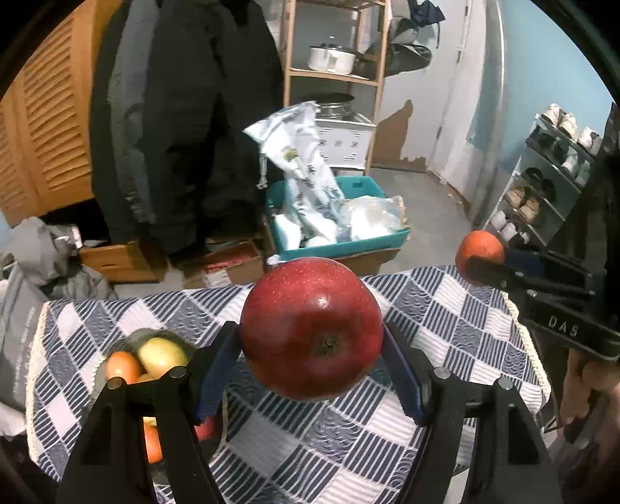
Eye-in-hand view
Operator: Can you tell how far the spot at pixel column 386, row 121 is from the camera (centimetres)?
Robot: Depth: 138.1 centimetres.
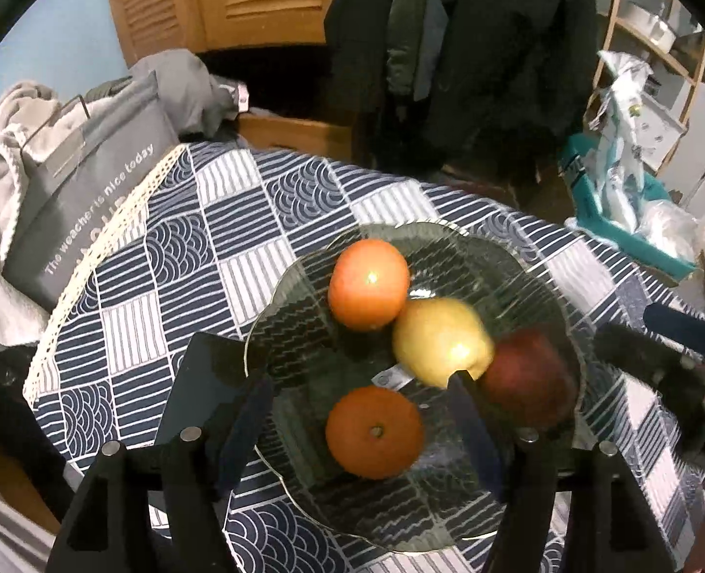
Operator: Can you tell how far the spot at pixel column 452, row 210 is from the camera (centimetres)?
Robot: Depth: 29.3 centimetres.
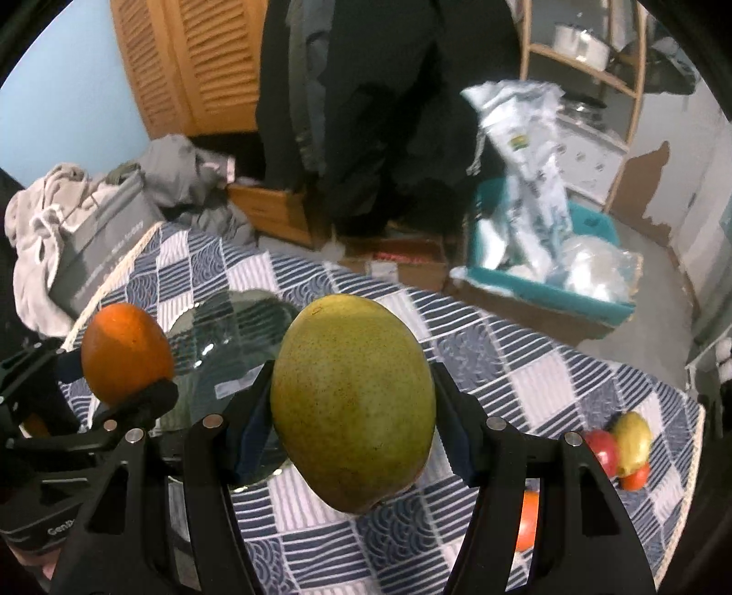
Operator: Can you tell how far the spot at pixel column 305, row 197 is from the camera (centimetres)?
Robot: Depth: 75.6 centimetres.
